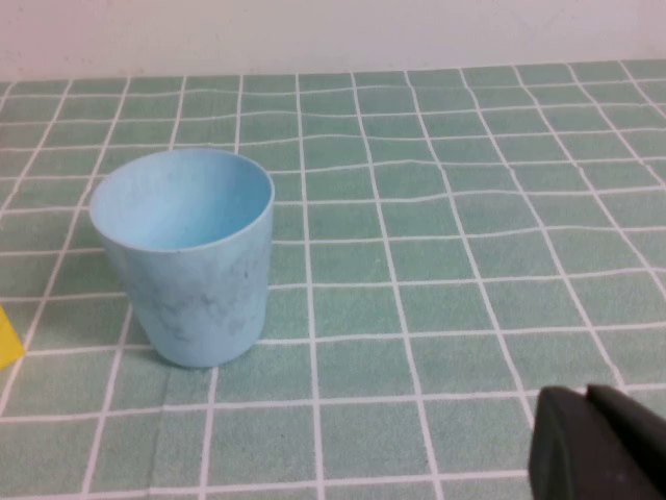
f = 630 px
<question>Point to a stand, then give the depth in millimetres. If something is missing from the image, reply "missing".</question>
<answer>missing</answer>
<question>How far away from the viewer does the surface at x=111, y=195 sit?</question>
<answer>approximately 294 mm</answer>
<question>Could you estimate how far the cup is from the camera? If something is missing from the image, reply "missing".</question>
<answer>approximately 256 mm</answer>
